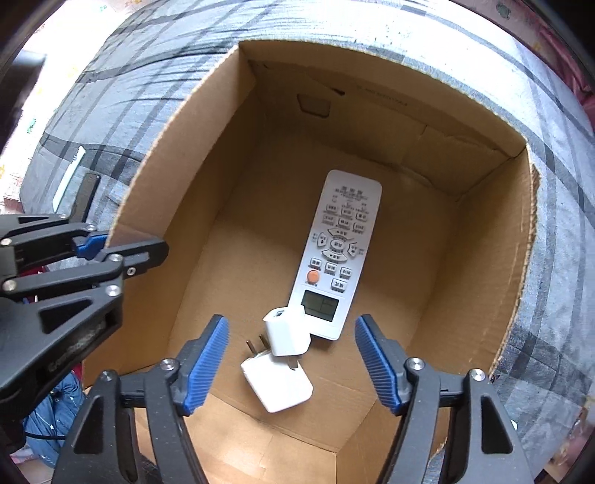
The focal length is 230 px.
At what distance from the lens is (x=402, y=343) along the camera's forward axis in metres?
0.172

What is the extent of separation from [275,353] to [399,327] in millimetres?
106

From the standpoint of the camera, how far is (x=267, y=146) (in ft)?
0.704

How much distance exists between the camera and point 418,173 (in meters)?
0.177

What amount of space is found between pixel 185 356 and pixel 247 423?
0.150 metres

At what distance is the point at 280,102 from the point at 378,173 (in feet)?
0.359

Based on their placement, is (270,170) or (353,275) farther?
(270,170)

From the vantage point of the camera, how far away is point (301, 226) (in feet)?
0.654

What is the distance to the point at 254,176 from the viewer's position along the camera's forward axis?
0.212 m

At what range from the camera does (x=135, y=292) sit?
0.138m

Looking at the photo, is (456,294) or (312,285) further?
(312,285)

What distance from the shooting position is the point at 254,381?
160 millimetres

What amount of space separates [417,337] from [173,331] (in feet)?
0.762

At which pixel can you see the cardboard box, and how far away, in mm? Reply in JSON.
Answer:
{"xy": [237, 439], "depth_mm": 145}

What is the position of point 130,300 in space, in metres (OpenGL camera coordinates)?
(-0.119, -0.030, -0.134)

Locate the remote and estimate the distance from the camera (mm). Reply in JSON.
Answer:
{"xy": [340, 245], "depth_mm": 171}

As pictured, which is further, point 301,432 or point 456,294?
point 301,432

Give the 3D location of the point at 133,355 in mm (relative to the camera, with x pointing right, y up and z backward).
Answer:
(-143, -87, -154)

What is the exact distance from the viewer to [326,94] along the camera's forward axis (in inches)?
5.50
